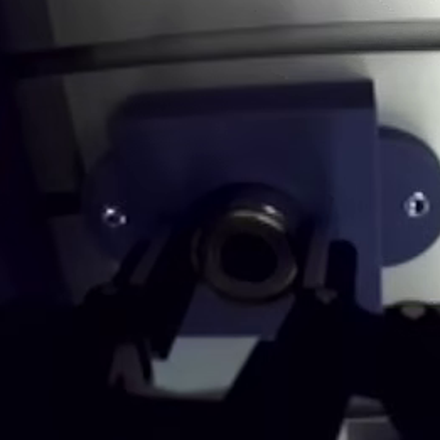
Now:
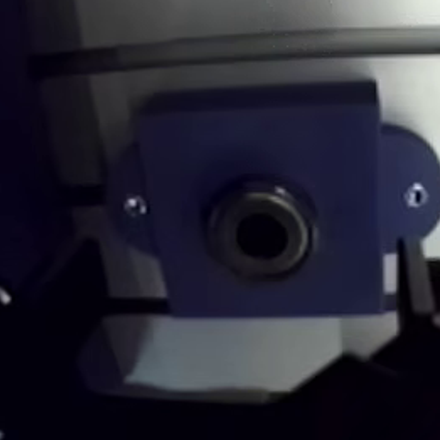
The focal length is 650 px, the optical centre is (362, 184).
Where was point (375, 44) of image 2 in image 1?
[373, 40]
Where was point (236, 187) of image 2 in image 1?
[222, 205]
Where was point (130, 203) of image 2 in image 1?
[108, 213]
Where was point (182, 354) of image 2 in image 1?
[171, 369]
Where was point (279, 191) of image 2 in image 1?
[267, 208]
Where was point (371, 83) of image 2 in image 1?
[368, 83]
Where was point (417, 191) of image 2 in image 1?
[418, 200]
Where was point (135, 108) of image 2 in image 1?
[113, 111]
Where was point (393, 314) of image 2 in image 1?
hidden
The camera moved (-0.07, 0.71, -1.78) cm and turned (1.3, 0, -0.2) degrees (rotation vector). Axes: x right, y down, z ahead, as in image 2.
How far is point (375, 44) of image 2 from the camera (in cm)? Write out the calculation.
Match in image 1: (373, 40)
Lens distortion: small
Without the rotation = (373, 40) rotated by (-1.3, 0, 0.2) degrees = (373, 55)
Parallax in y = 55 - 44 = 11 px
Pixels from centre = 55 - 184 = -129 px
Depth = (focal length * move down - pixels from centre * move ahead) / parallax = (650 * 0.71 - (-129) * (-1.78)) / 11 = (461.5 - 229.62) / 11 = 231.88 / 11 = 21.1 cm
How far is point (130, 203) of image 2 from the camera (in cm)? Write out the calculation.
Match in image 1: (108, 213)
Lens distortion: too large to triangulate
Depth: about 21.6 cm
